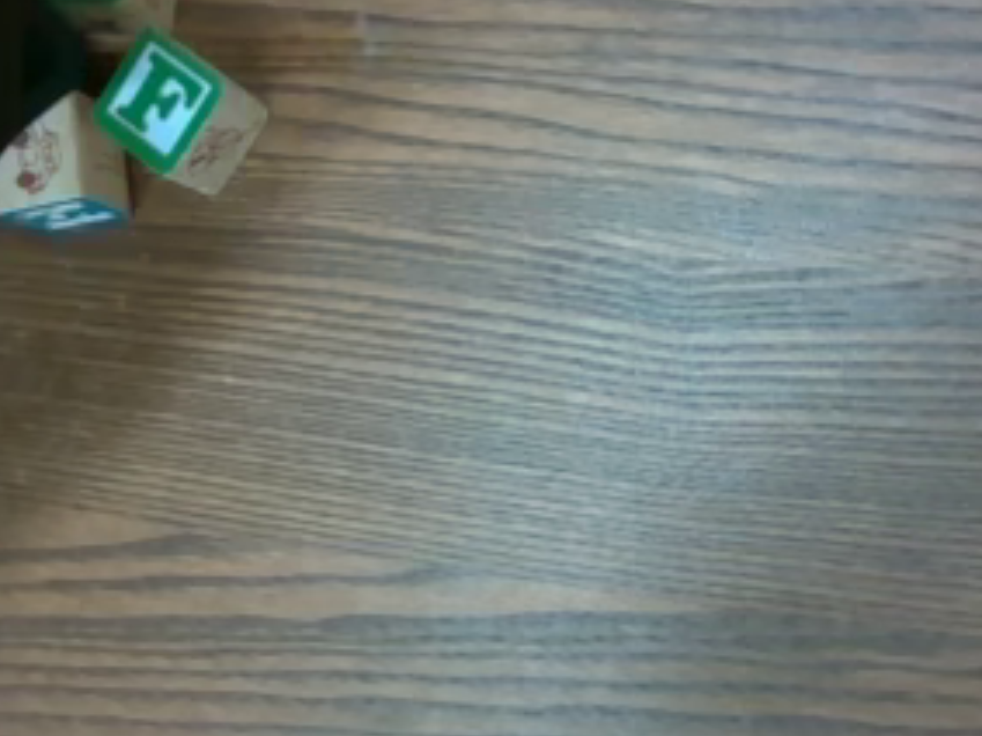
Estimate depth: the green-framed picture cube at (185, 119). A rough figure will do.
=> approx. 0.30 m
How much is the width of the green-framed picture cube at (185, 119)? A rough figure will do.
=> approx. 0.04 m
